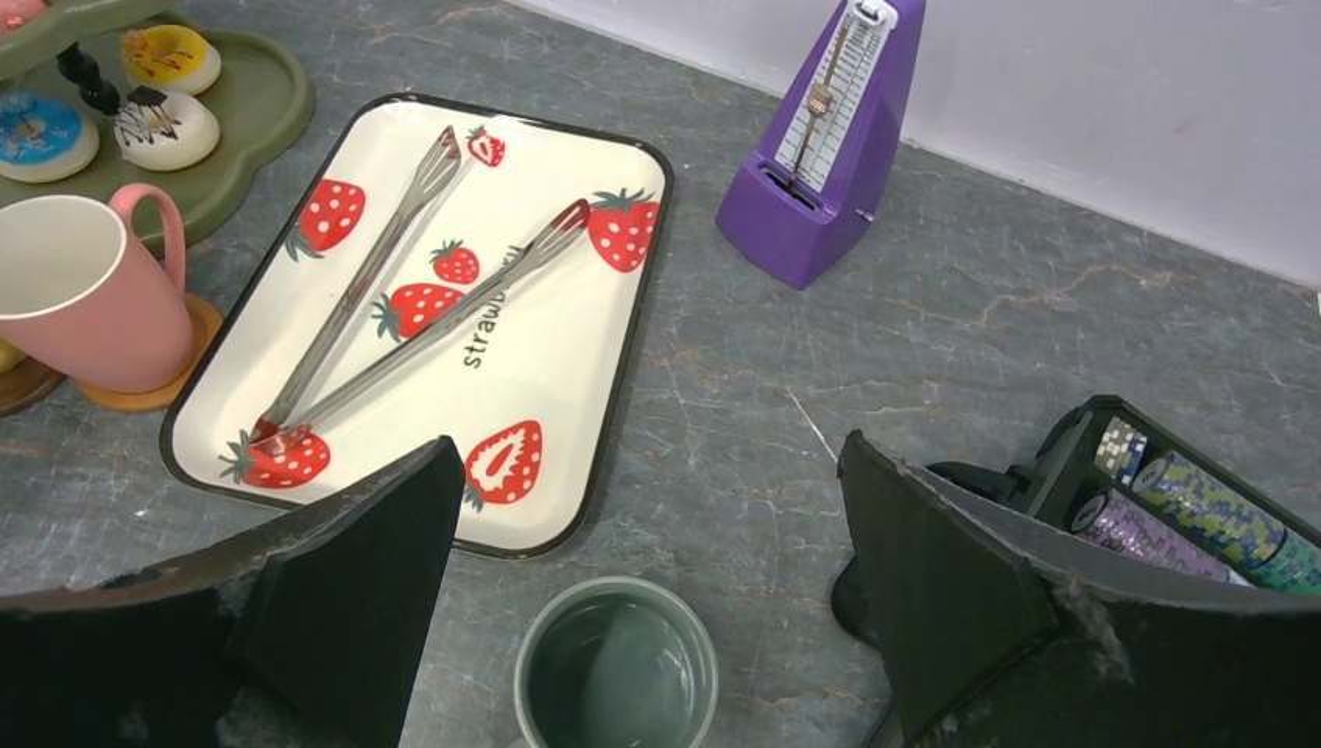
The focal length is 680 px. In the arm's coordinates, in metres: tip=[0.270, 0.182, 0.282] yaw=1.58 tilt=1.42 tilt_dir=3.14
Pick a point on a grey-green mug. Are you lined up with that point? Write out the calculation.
Grey-green mug: at (617, 678)
Going straight down, the gripper lands at: (614, 644)
Offset right in the picture ≈ 0.002 m
Offset up in the picture ≈ -0.018 m
Picture right, in the arm's axes = (cos(yaw), sin(yaw)) = (cos(1.58), sin(1.58)) = (-0.009, 1.000)
Picture up, in the arm's axes = (-sin(yaw), cos(yaw)) = (-1.000, -0.009)
Move = offset right * picture right + offset up * picture up = 0.002 * (-0.009, 1.000) + (-0.018) * (-1.000, -0.009) = (0.018, 0.002) m
New position = tip + move = (0.270, 0.182) + (0.018, 0.002) = (0.288, 0.184) m
Distance to move = sqrt(0.018^2 + 0.002^2) = 0.018 m
Lined up (within 0.02 m)? 0.018 < 0.02, so yes
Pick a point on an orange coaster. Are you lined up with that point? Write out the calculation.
Orange coaster: at (122, 401)
Going straight down, the gripper lands at: (614, 644)
Offset right in the picture ≈ -0.313 m
Offset up in the picture ≈ 0.137 m
Picture right, in the arm's axes = (cos(yaw), sin(yaw)) = (cos(1.58), sin(1.58)) = (-0.009, 1.000)
Picture up, in the arm's axes = (-sin(yaw), cos(yaw)) = (-1.000, -0.009)
Move = offset right * picture right + offset up * picture up = -0.313 * (-0.009, 1.000) + 0.137 * (-1.000, -0.009) = (-0.134, -0.314) m
New position = tip + move = (0.270, 0.182) + (-0.134, -0.314) = (0.136, -0.132) m
Distance to move = sqrt((-0.134)^2 + (-0.314)^2) = 0.341 m
Lined up (within 0.02 m)? 0.341 >= 0.02, so no
